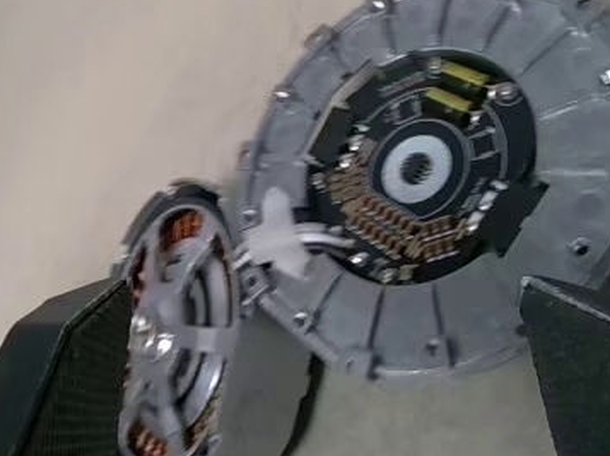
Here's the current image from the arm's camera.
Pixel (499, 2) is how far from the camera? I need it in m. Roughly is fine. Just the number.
0.14
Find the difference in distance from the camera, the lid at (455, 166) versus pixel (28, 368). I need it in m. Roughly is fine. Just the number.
0.07
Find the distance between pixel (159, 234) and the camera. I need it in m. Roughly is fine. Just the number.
0.20
